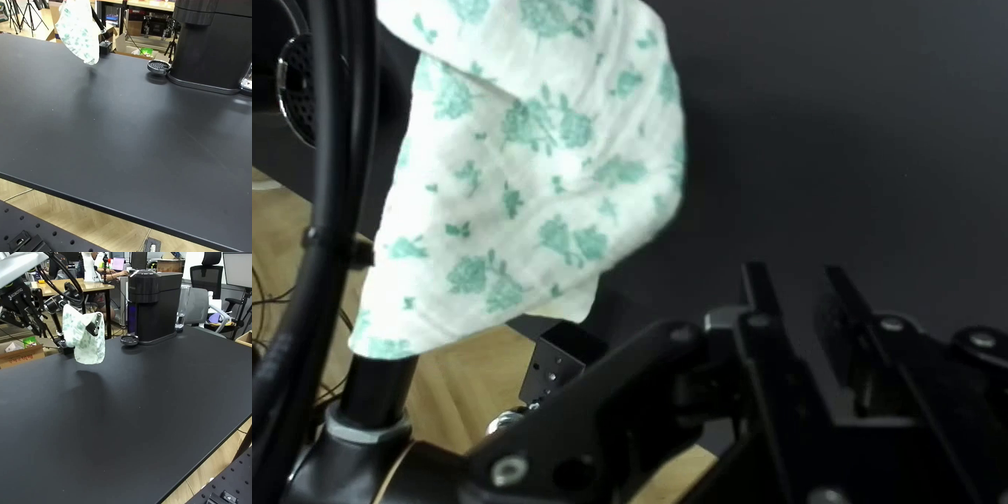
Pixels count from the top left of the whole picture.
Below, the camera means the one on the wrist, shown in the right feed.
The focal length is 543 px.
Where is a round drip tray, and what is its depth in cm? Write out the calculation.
Position in the image: (299, 104)
Endpoints: (291, 37), (296, 136)
Span in the image = √((296 - 291)² + (136 - 37)²) = 99 px
True span ≈ 7.8 cm
Depth = focal length × true span / span in the image = 543 × 7.8 / 99 = 42.8 cm
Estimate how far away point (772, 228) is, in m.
0.36
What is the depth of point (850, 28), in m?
0.32
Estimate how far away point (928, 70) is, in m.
0.31
